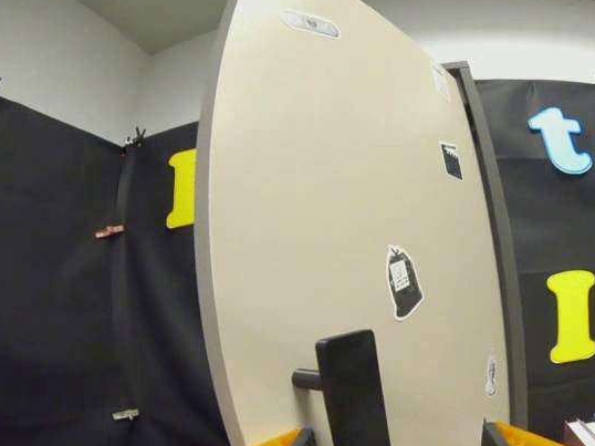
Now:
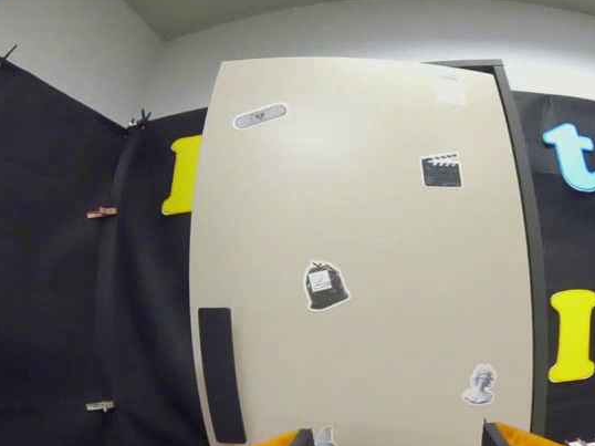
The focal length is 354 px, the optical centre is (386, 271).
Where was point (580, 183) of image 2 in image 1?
[568, 165]
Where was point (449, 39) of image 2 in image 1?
[438, 30]
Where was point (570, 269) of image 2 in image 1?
[564, 251]
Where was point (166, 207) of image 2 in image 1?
[170, 221]
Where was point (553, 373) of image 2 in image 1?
[555, 354]
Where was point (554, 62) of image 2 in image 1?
[536, 45]
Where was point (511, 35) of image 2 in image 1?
[496, 23]
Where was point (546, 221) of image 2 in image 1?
[538, 206]
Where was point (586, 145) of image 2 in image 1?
[573, 127]
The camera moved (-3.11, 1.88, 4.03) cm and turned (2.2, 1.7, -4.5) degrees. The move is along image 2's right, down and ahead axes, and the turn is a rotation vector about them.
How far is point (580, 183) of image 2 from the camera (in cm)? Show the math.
Match in image 1: (568, 165)
Lens distortion: too large to triangulate
Depth by eye: about 97.0 cm
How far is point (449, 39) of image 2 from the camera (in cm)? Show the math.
Match in image 1: (438, 30)
Lens distortion: too large to triangulate
Depth by eye: about 124.2 cm
